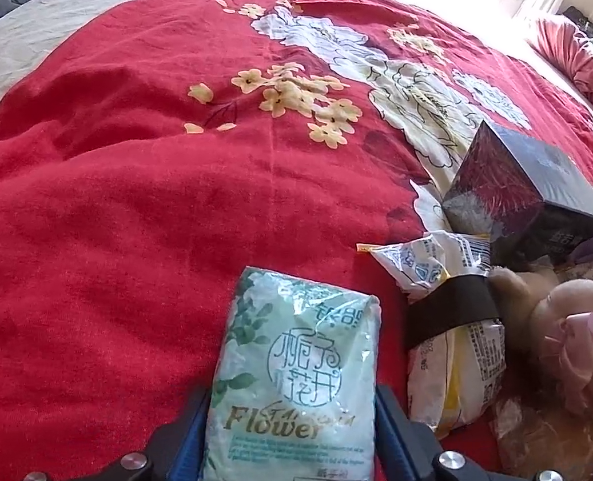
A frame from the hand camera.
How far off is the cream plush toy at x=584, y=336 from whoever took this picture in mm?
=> 89 millimetres
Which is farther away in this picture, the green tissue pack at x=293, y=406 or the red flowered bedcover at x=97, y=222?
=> The red flowered bedcover
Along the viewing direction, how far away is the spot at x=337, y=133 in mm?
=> 212 millimetres
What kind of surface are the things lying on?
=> They are lying on a red fabric cover with a floral pattern, which looks like bedding.
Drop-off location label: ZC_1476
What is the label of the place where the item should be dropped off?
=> The drop-off location label is ZC_1476.
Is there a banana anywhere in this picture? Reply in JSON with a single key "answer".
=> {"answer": "no"}
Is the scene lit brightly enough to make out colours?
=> Yes, it is bright, and the colours are easy to make out.
